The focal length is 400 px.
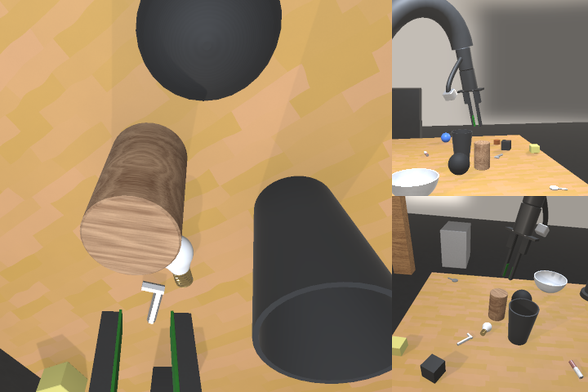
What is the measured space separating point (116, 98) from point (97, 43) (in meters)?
0.034

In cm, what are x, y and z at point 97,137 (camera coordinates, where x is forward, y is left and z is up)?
(25.5, 6.4, 3.8)

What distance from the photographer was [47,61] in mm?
227

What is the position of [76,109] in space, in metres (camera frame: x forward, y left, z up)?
(0.244, 0.075, 0.055)

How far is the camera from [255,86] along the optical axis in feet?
0.776

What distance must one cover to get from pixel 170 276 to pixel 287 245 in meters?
0.138

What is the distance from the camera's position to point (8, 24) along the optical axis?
8.48 inches

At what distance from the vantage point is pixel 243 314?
13.64 inches

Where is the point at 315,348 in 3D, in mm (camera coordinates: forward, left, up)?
(230, -64, -83)

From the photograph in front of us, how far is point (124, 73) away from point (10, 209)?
14.1cm

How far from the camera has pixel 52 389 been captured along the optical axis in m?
0.379

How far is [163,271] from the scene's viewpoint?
32.1 centimetres

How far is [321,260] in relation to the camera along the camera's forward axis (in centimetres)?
19.1

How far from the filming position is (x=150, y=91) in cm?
23.8

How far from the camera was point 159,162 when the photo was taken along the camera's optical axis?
211 mm

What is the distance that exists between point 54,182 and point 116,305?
131 millimetres
